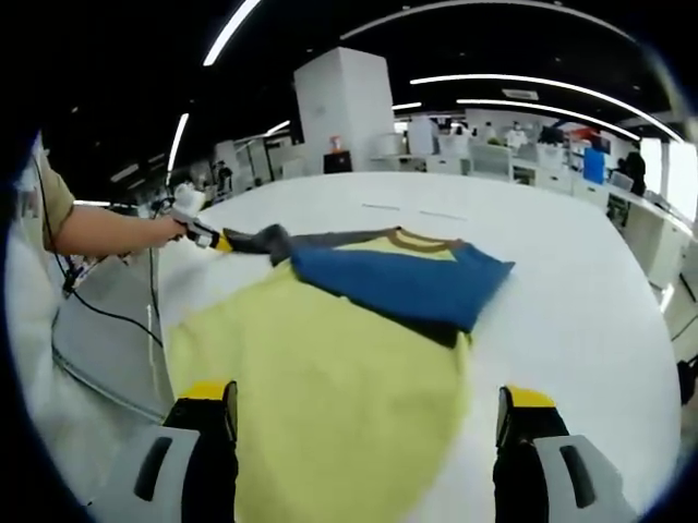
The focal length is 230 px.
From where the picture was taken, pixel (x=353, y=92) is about 248.6 cm away.
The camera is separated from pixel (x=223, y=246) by 45.7 cm.
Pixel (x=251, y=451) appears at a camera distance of 12.3 cm.
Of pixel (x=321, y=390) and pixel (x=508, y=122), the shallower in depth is pixel (x=321, y=390).
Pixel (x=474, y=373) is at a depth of 15.9 cm.
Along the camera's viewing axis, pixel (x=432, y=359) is 17.7 cm out.
